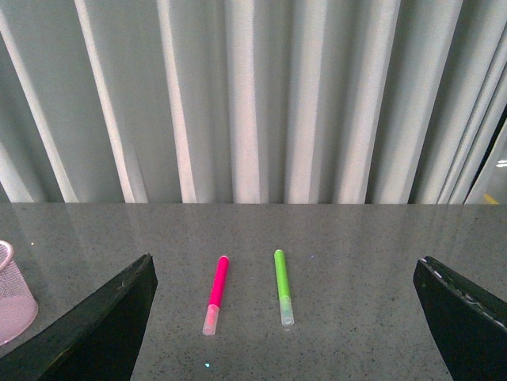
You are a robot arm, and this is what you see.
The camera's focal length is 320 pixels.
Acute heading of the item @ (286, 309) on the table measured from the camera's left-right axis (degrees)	89°
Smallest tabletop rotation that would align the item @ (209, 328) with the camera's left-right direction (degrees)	86°
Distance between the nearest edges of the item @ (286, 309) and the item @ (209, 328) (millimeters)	72 millimetres
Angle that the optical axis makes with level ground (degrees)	28°
